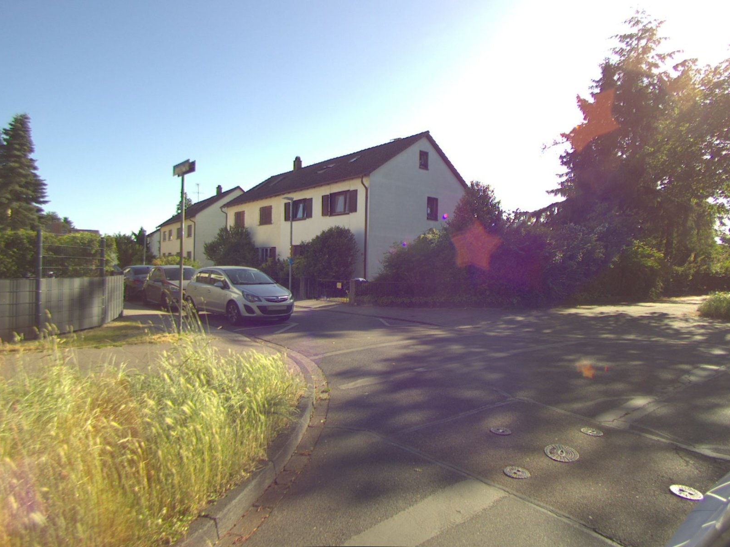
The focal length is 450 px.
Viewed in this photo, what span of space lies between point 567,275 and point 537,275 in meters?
2.24

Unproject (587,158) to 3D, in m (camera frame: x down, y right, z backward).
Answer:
(-6.70, 13.51, -27.62)

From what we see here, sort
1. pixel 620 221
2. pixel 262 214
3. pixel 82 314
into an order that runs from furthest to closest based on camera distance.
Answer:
pixel 262 214, pixel 620 221, pixel 82 314

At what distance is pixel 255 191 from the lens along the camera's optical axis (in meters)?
34.7

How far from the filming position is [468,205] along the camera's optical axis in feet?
56.8

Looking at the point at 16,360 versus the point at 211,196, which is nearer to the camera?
the point at 16,360

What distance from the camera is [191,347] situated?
25.2ft

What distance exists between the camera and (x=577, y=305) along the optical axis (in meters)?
17.7

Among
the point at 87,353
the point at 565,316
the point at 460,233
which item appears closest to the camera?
the point at 87,353

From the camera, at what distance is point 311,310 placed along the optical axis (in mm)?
15726

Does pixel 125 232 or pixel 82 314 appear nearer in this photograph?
pixel 82 314

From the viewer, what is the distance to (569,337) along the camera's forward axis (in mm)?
10464

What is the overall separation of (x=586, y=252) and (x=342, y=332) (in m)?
14.7

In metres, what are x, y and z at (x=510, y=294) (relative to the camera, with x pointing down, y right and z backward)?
(0.75, 5.35, -16.74)

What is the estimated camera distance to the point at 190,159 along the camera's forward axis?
27.5ft

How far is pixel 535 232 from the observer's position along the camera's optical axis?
1684cm

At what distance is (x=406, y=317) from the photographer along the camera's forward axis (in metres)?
14.2

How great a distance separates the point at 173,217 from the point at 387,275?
47.9 m

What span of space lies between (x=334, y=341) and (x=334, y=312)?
6.13 meters

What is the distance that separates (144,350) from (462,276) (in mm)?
11748

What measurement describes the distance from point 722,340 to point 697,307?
9.24 m

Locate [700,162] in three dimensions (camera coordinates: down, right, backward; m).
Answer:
(-4.87, 15.34, -20.93)

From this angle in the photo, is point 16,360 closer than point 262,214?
Yes
